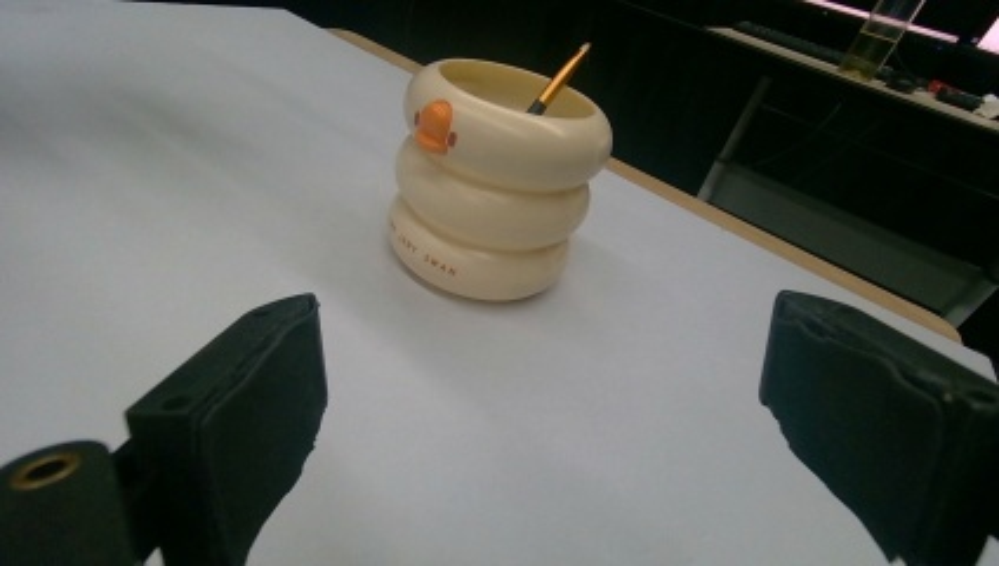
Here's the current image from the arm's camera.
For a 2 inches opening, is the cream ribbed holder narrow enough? no
